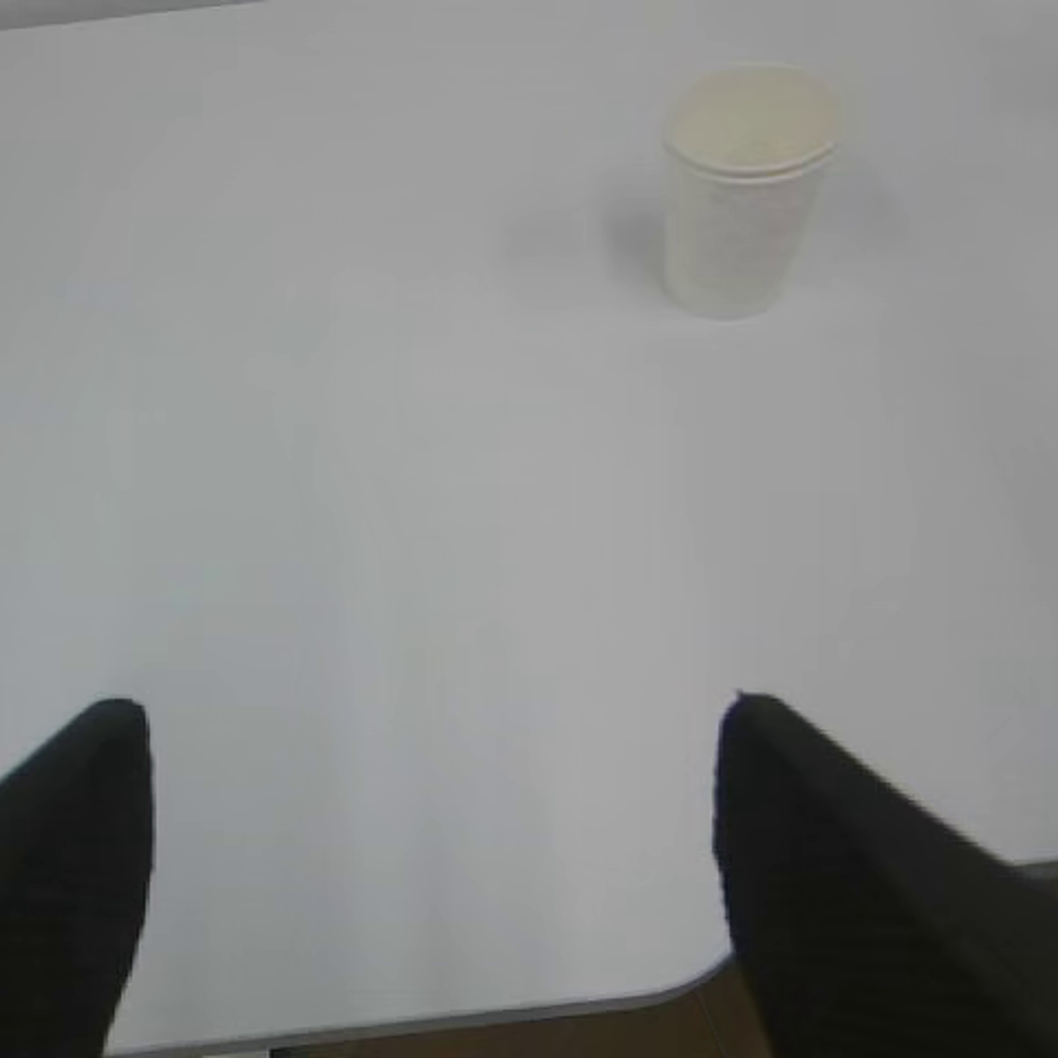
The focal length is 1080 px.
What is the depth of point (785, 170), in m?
0.410
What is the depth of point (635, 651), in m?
0.380
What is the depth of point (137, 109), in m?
0.604
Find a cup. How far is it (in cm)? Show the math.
Position in the image: (750, 133)
Opposite edges: (750, 65), (750, 314)
Apparent size = 314 - 65 = 249 px
Real size ≈ 10.1 cm
Distance = focal length · real size / apparent size = 1080 · 10.1 / 249 = 43.8 cm
